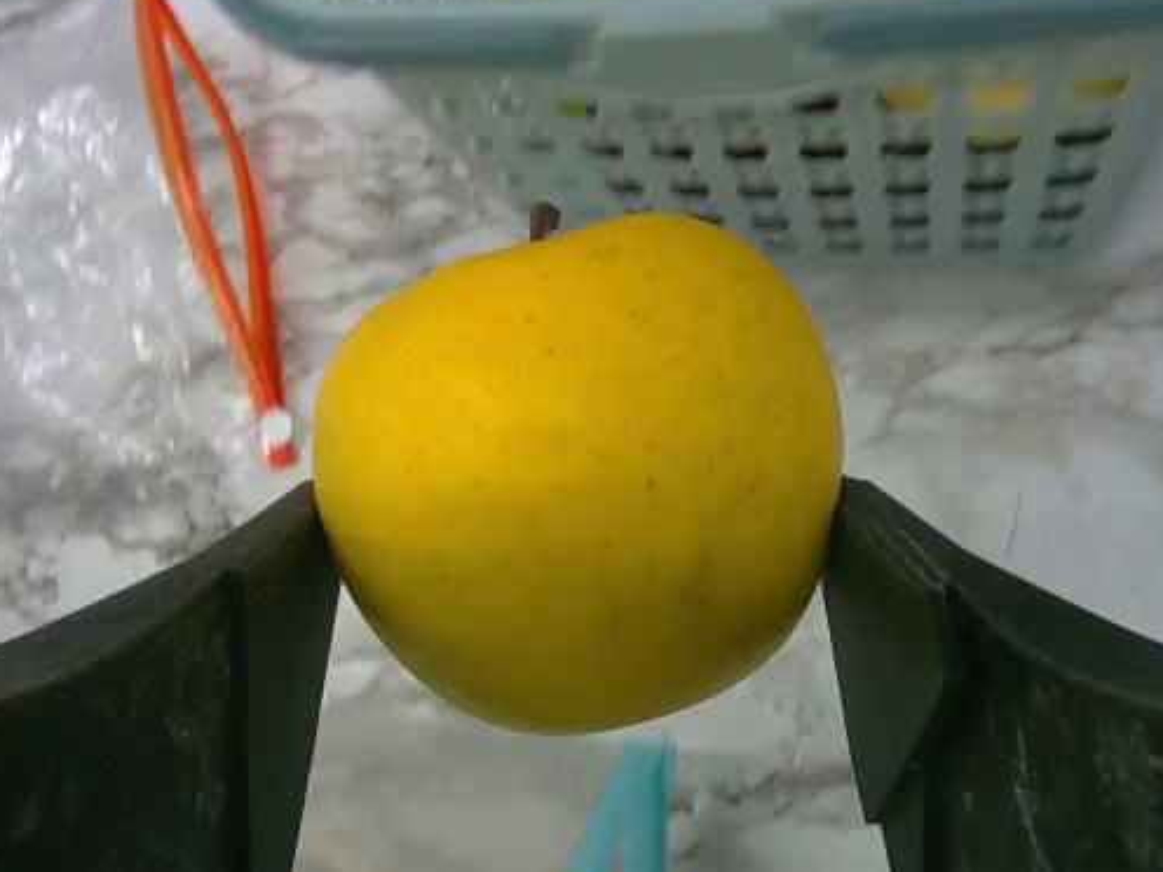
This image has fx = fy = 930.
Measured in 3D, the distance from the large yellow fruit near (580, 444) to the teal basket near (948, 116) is 6.6in.
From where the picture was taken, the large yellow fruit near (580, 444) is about 4.2in away.
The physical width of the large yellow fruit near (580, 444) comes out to 2.8in.
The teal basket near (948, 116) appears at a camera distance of 9.1in.
